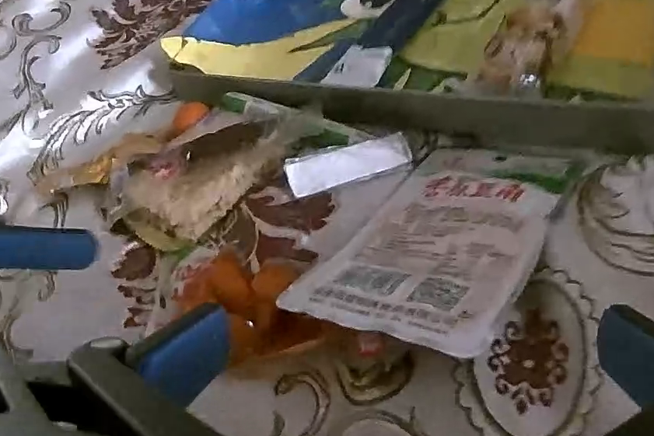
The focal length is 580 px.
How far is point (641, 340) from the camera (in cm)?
10.6
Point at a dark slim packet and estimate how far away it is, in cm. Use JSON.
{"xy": [398, 12], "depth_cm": 43.4}
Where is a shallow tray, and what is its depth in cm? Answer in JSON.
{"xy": [407, 104], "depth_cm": 33.5}
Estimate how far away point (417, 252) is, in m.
0.264
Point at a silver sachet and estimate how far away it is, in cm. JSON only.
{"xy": [345, 165], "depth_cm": 32.8}
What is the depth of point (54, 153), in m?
0.380
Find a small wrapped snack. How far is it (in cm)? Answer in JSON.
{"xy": [524, 41], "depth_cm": 33.9}
